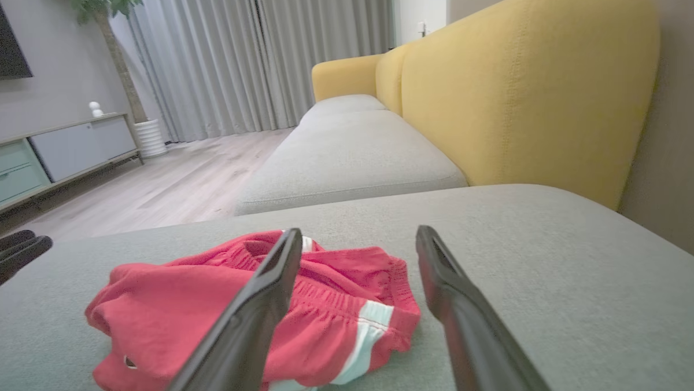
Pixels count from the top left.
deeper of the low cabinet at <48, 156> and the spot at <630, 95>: The low cabinet at <48, 156>.
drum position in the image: Drum not found.
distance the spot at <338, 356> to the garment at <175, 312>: 11.1 cm.
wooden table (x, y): Can't see any wooden table.
